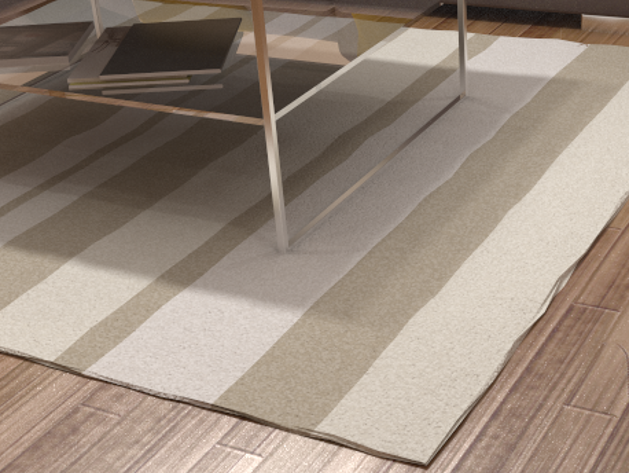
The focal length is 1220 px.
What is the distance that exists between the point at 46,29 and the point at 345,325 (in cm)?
113

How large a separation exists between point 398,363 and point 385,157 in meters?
0.82

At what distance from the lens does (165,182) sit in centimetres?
262

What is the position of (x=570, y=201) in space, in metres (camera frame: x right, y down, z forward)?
(0.50, -0.07, 2.37)

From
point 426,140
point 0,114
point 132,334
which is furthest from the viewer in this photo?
point 0,114

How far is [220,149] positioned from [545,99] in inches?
30.3

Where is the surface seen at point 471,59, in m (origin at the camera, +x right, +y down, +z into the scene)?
(0.41, -0.45, 3.15)

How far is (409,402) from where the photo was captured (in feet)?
5.95

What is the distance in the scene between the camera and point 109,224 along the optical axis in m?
2.46

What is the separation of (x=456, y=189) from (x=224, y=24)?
2.05ft

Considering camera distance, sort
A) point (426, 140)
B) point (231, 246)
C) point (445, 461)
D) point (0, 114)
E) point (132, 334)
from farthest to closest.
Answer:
point (0, 114)
point (426, 140)
point (231, 246)
point (132, 334)
point (445, 461)

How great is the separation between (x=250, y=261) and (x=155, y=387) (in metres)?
0.42

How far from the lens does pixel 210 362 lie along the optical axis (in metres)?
1.96

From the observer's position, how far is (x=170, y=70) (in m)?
2.39

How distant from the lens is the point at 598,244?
222 centimetres

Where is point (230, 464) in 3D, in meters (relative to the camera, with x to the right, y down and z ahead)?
(-0.12, 0.33, 1.73)

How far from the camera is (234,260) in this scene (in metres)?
2.27

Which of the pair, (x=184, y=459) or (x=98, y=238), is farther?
(x=98, y=238)

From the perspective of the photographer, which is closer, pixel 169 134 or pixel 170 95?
pixel 170 95

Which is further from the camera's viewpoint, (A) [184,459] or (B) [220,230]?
(B) [220,230]

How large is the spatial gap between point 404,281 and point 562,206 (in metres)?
0.40

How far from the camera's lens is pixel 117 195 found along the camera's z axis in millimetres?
2578

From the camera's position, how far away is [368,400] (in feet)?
6.00
